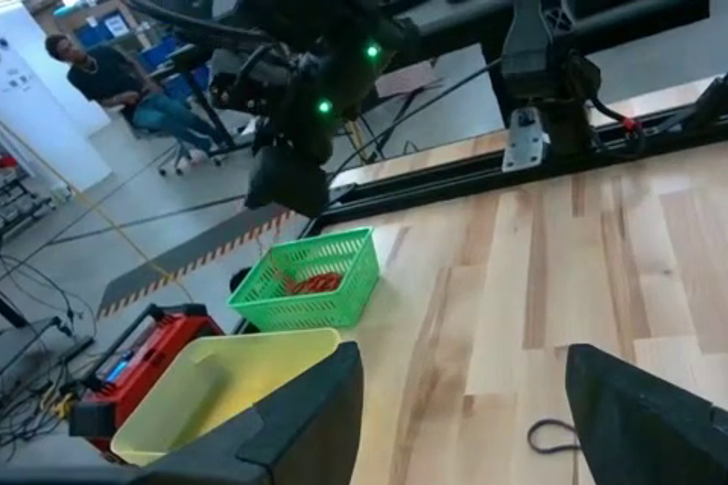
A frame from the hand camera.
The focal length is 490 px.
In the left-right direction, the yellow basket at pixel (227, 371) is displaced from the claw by 21 cm to the left.
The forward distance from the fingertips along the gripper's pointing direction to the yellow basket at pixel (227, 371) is 34 cm.
